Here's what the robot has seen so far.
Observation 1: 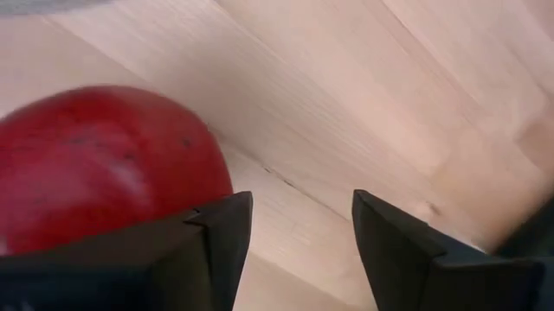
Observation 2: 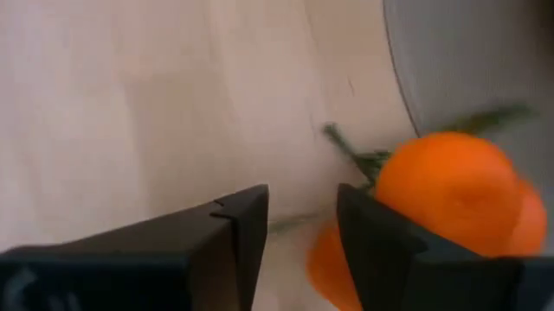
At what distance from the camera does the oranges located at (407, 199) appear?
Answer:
8.6cm.
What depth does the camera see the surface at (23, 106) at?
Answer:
12.9cm.
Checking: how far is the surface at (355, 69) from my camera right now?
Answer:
14.3cm.
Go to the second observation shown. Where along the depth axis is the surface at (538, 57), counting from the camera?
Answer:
15.0cm.
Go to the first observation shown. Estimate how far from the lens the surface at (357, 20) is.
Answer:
13.2cm.
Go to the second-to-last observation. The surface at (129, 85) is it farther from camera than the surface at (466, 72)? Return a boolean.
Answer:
False
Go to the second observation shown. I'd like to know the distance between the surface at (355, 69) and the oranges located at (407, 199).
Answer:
8.1cm.
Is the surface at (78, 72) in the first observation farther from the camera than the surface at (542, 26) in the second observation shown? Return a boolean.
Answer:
False
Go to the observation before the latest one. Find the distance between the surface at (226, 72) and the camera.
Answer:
13.2cm.
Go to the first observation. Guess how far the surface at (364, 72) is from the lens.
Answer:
14.1cm.
